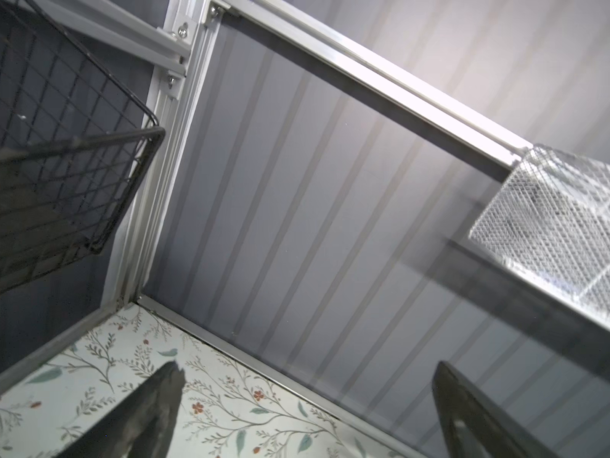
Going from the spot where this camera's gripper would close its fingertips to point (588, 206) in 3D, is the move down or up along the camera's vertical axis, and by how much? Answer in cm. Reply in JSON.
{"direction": "up", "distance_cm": 7.0}

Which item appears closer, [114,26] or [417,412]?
[114,26]

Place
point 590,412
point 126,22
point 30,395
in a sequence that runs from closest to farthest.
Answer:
1. point 126,22
2. point 30,395
3. point 590,412

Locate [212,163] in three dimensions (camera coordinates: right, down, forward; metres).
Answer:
(-0.143, -0.094, 0.395)

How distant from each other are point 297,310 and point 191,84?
0.360 meters

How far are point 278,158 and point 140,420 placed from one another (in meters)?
0.338

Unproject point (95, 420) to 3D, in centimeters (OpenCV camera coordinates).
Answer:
(-24.1, 20.6, 29.5)

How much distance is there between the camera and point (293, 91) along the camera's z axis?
0.349 metres

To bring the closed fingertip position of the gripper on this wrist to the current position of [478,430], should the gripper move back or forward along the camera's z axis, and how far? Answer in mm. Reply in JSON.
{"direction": "back", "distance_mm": 25}

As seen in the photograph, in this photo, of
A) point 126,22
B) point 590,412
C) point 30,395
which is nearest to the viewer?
point 126,22

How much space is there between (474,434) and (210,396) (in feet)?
1.286

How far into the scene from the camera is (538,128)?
313mm

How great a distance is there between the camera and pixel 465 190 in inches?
13.62

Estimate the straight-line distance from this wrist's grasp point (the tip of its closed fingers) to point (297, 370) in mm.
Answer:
431

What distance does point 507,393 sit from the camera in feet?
1.368

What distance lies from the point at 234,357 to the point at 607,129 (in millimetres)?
596

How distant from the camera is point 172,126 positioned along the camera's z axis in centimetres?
36.6

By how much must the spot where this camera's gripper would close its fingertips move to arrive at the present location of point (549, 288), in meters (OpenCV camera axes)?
(0.226, 0.001, 0.142)

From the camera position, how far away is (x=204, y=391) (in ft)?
1.226

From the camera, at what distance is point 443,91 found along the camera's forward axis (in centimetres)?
31.9

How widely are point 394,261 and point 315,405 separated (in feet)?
0.892

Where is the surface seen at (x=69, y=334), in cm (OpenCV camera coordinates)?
(-33.8, 14.1, 36.8)

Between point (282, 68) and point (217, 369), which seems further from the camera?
point (217, 369)

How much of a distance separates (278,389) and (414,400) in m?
0.240

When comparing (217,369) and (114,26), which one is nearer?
(114,26)

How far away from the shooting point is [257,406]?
39.1cm

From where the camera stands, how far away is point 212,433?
13.21 inches
